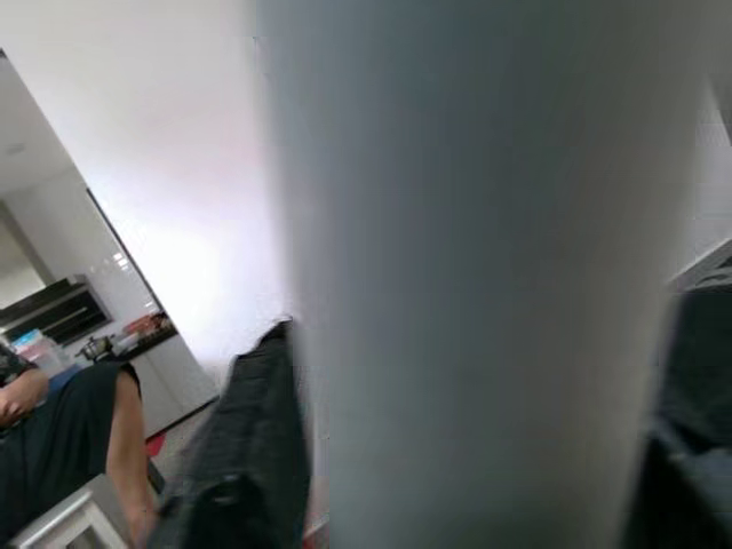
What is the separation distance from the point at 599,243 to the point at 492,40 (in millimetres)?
26

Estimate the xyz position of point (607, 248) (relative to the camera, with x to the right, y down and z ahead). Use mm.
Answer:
(29, -2, 55)

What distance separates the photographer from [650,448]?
0.061m

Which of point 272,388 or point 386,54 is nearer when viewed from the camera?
point 386,54

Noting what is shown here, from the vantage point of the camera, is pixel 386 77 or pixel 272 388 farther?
pixel 272 388

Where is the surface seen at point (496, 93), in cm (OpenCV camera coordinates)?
(1.3, -1.8, 4.7)

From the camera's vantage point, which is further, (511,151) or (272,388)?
(272,388)

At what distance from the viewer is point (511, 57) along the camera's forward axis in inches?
1.82

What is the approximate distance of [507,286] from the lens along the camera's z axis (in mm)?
54

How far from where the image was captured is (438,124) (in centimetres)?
4.9

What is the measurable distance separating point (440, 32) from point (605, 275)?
34 mm

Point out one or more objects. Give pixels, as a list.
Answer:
- seated person [45, 423]

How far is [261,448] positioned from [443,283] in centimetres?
3.3

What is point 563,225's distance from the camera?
0.172 feet

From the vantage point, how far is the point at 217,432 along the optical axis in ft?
0.209

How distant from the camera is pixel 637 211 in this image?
2.16 inches

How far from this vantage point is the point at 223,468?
5.9 cm
